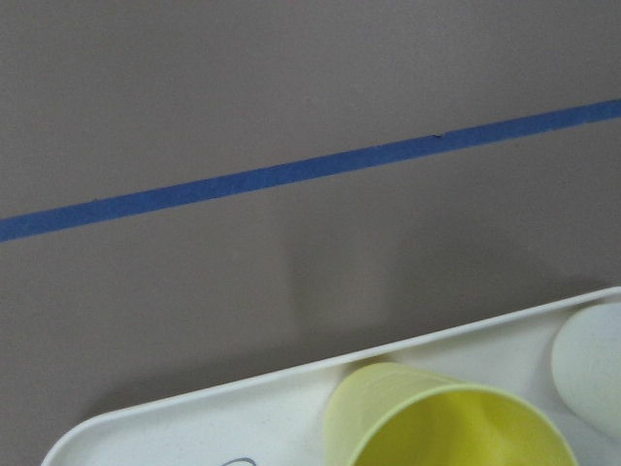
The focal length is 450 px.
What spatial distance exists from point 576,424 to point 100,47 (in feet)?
0.959

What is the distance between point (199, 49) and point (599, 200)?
0.219 meters

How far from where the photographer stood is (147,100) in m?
0.214

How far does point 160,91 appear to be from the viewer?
0.705 feet

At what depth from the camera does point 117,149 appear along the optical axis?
0.210 m

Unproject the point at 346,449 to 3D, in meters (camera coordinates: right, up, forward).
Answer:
(0.011, -0.064, 0.136)

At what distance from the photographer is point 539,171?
0.235 m

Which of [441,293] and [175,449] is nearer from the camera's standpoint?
[175,449]

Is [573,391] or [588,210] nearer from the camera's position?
[573,391]

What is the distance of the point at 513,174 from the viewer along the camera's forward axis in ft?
0.765

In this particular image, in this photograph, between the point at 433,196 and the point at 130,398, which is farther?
the point at 433,196

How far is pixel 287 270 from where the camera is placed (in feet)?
0.705

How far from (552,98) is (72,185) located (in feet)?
0.805

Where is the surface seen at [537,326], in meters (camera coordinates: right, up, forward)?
(0.111, -0.045, 0.221)

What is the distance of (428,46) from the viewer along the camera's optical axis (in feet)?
0.766

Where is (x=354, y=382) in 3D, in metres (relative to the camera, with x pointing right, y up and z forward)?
(0.019, -0.062, 0.192)

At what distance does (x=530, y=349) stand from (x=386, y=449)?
85mm

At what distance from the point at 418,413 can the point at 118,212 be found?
0.542ft

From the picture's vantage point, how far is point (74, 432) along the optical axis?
0.186m

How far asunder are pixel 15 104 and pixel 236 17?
11.1cm

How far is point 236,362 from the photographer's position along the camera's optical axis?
8.19 inches
